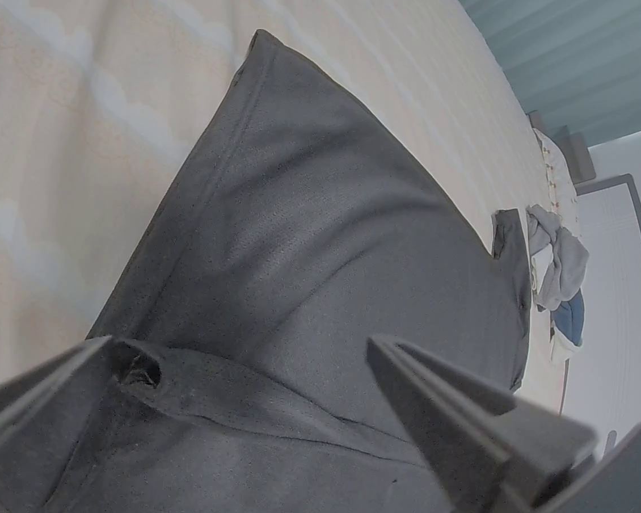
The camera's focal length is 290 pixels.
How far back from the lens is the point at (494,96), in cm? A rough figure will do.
around 69 centimeters
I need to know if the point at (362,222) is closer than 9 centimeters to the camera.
no
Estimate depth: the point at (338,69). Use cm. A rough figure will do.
around 22 centimeters
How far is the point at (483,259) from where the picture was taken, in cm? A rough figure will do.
around 36 centimeters
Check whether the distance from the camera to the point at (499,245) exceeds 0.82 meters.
no
